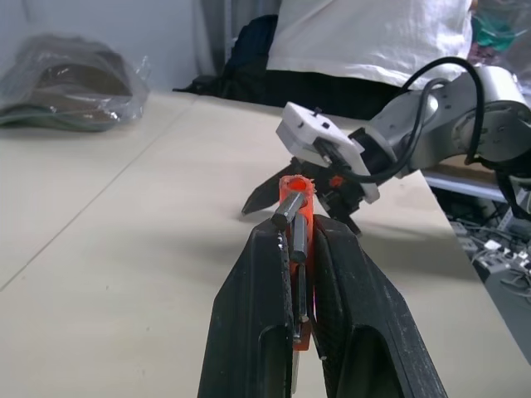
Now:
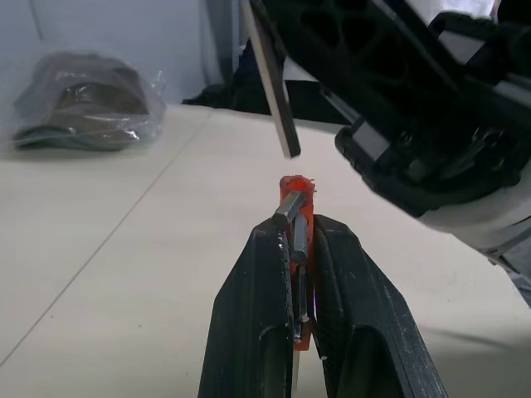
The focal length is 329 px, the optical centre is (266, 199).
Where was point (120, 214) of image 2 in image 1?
[95, 189]
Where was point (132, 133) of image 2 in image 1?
[113, 113]
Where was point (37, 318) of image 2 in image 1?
[5, 279]
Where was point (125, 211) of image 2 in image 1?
[101, 186]
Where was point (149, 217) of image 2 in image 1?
[124, 193]
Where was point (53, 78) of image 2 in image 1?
[35, 58]
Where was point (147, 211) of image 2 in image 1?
[122, 187]
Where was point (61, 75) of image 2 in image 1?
[44, 56]
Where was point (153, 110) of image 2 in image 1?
[136, 93]
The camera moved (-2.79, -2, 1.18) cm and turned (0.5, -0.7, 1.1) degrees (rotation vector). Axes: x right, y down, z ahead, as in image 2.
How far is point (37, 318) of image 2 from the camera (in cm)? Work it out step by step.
In image 1: (5, 279)
Lens distortion: too large to triangulate
Estimated depth ~ 23.6 cm
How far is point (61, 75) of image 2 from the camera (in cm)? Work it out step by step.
In image 1: (44, 56)
Lens distortion: too large to triangulate
Estimated depth ~ 45.7 cm
